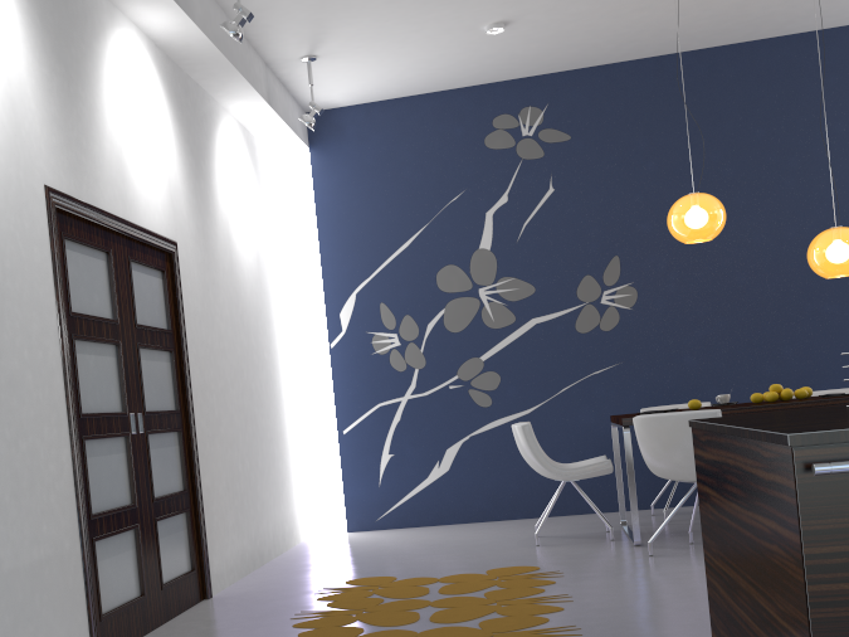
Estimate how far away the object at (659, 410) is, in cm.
722.0
